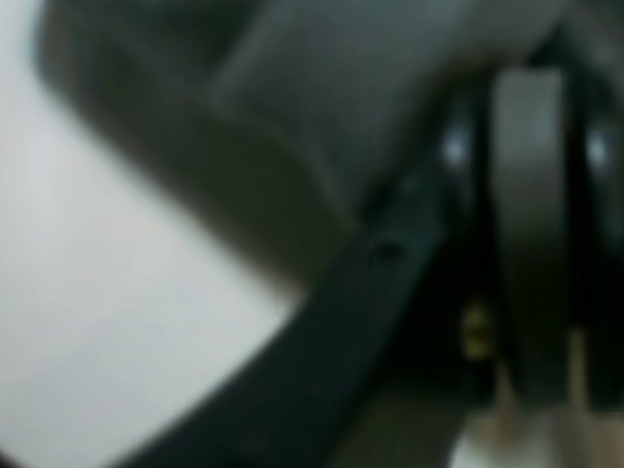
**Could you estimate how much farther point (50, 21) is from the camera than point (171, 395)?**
27 millimetres

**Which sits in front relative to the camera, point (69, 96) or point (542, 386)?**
point (542, 386)

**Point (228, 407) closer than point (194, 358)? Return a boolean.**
true

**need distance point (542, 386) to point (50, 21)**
133 millimetres

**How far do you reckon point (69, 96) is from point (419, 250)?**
115 millimetres

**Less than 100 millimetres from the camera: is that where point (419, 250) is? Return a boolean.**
true

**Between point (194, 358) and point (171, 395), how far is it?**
7 millimetres

